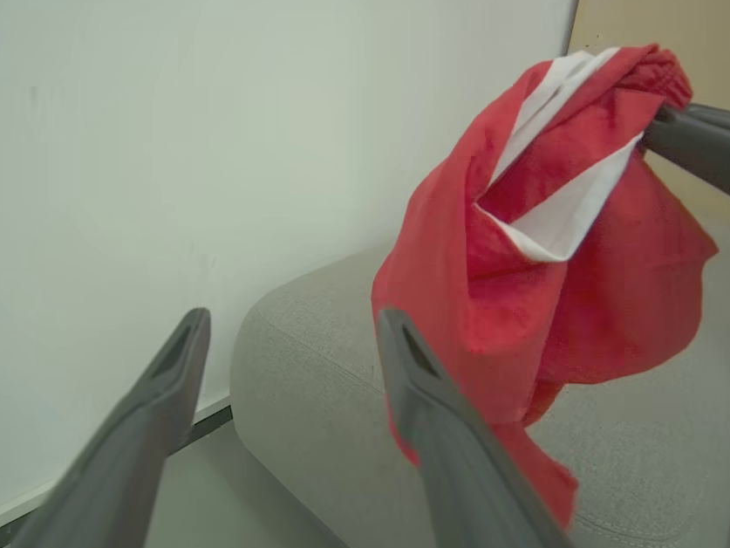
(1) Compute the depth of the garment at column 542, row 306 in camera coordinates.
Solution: 18.1 cm, roughly.
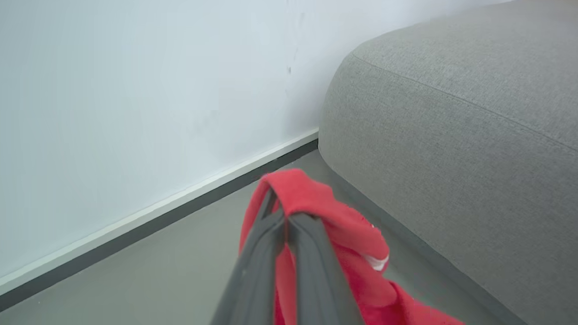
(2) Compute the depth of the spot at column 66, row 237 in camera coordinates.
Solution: 39.2 cm, roughly.
